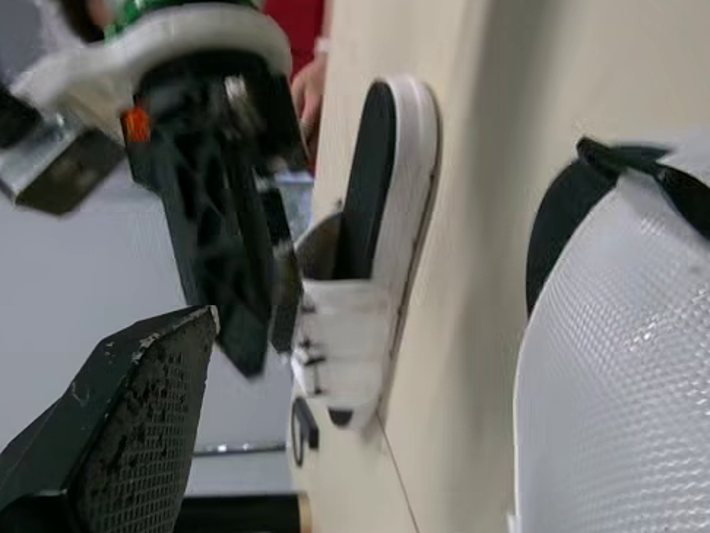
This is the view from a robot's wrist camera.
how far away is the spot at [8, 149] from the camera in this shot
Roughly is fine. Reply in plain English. The z-distance from the camera to the spot at [8, 149] is 179 millimeters.
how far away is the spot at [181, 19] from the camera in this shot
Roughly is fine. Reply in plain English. The z-distance from the camera to the spot at [181, 19] is 162 millimeters.
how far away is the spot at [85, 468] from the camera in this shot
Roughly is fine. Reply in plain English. The z-distance from the camera to the spot at [85, 468] is 59 millimeters.
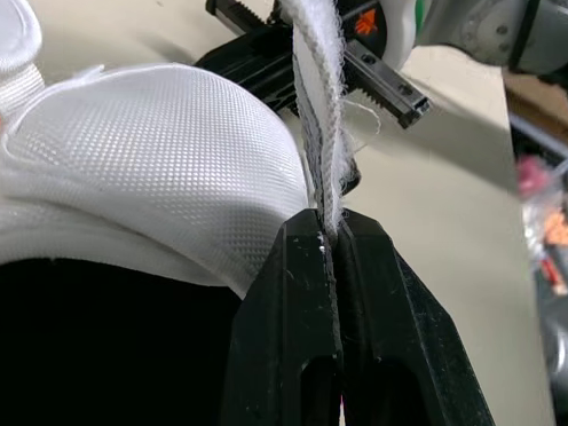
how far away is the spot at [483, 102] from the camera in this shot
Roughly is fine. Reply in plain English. The z-distance from the camera to the spot at [483, 102] is 354 millimeters.
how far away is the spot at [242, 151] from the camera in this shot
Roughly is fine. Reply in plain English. The z-distance from the camera to the spot at [242, 151] is 109 millimeters.
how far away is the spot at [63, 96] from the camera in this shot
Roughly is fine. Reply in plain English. The z-distance from the camera to the spot at [63, 96] is 104 millimeters.
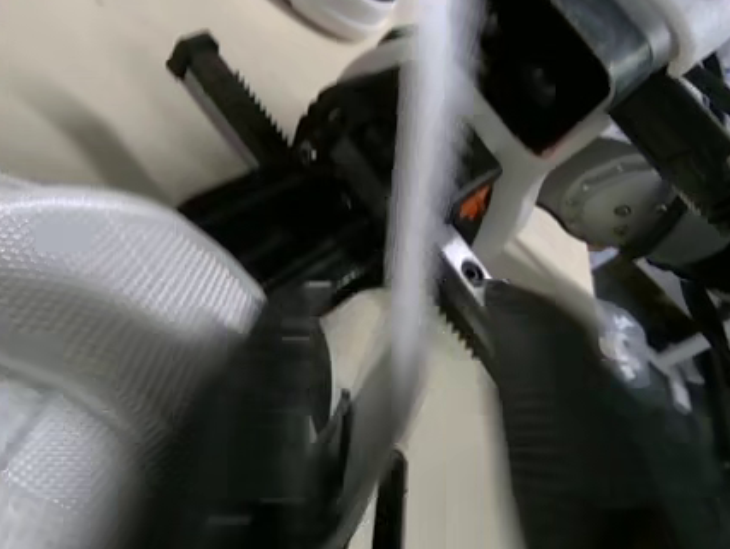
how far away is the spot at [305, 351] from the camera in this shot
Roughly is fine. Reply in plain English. The z-distance from the camera to the spot at [305, 351] is 81 millimeters.
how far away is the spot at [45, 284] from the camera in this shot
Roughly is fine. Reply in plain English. The z-distance from the camera to the spot at [45, 284] is 85 millimeters.
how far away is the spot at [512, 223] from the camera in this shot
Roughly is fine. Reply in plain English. The z-distance from the camera to the spot at [512, 223] is 174 millimeters.
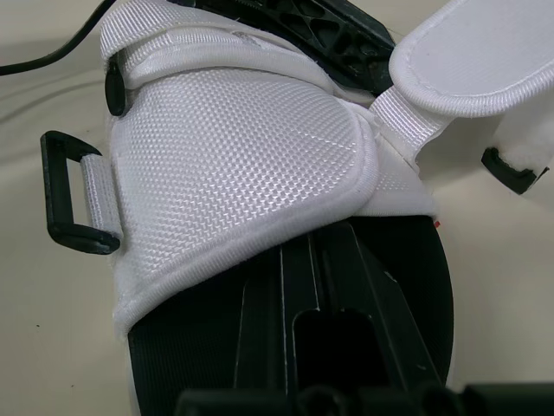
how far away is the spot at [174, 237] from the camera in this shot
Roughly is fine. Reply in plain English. The z-distance from the camera to the spot at [174, 237] is 74 millimeters.
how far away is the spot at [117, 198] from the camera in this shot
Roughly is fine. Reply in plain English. The z-distance from the camera to the spot at [117, 198] is 88 millimeters.
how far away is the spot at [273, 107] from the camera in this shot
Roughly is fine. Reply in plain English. The z-distance from the camera to the spot at [273, 107] is 85 millimeters.
